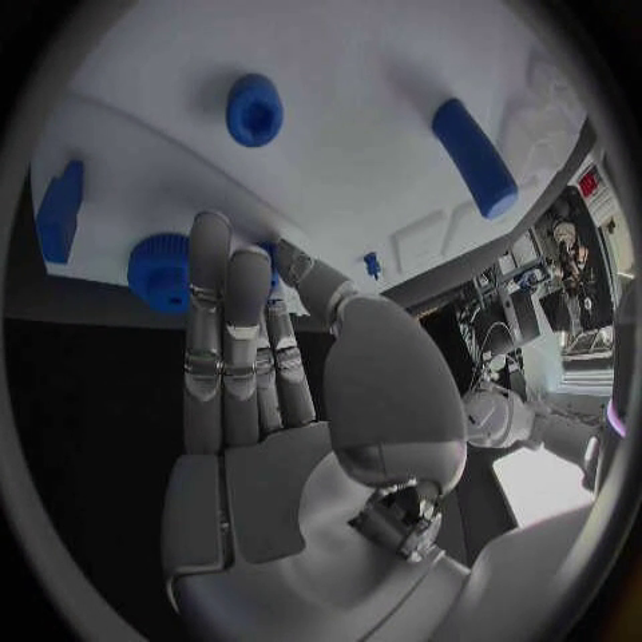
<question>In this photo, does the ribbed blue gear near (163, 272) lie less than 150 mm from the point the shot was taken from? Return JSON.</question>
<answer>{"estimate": true}</answer>
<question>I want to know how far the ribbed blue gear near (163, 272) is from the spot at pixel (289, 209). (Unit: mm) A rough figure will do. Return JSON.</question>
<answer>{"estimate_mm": 79}</answer>
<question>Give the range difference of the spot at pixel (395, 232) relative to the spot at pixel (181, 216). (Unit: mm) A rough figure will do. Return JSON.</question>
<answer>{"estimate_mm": 71}</answer>
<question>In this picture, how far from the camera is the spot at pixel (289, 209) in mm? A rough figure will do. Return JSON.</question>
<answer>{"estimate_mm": 94}</answer>
